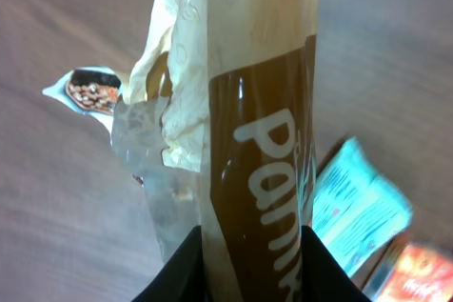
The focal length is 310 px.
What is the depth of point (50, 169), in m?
0.27
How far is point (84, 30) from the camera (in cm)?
24.1
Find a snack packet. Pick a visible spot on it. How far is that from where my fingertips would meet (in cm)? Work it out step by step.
Where the fingertips would meet: pixel (256, 242), depth ≈ 9.5 cm
Snack packet: pixel (362, 211), depth ≈ 22.7 cm
Ahead = object depth - fingertip depth = 22.7 - 9.5 = 13.2 cm
Right of the fingertips ≈ 7.7 cm
Down from the fingertips ≈ 2.6 cm
Total distance = √(ahead² + right² + down²) = √(13.2² + 7.7² + 2.6²) = 15.5 cm
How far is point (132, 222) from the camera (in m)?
0.28
